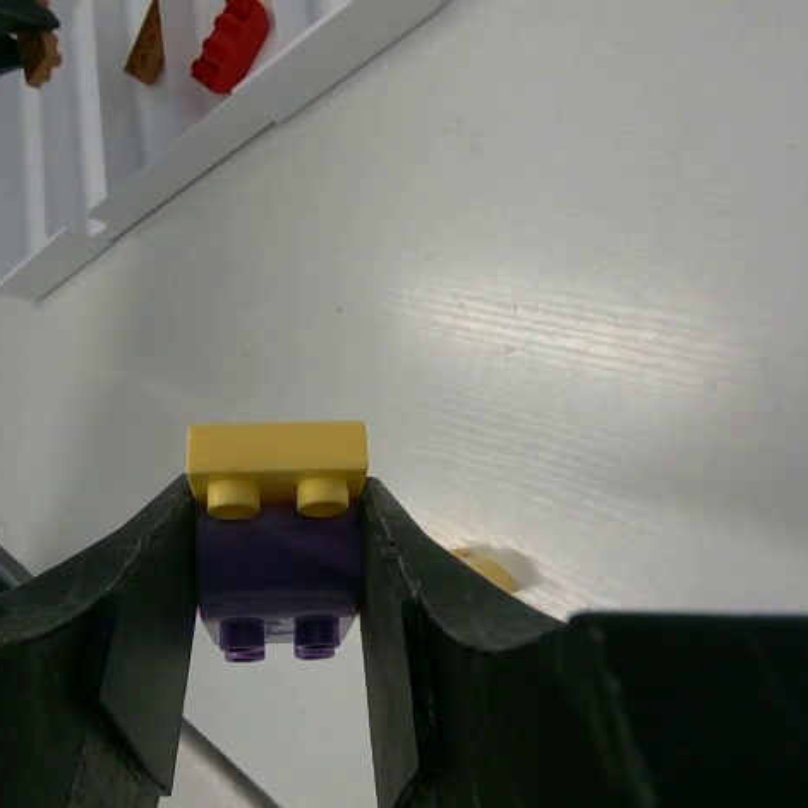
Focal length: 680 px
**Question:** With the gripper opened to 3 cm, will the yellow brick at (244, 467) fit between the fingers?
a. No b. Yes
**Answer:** b.

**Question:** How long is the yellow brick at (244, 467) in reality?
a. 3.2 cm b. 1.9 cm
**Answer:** a.

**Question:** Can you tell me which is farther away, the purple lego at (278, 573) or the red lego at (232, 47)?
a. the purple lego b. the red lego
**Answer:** b.

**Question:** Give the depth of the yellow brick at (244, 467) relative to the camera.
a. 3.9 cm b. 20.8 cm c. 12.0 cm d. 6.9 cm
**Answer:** c.

